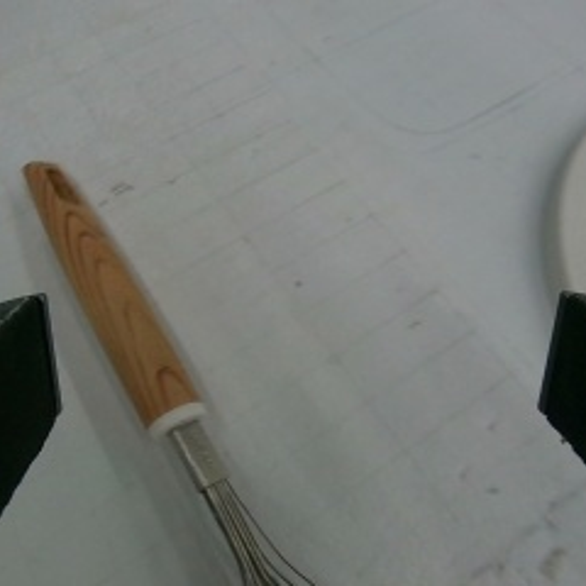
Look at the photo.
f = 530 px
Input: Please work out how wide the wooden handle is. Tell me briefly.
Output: I'd put it at 1.9cm.
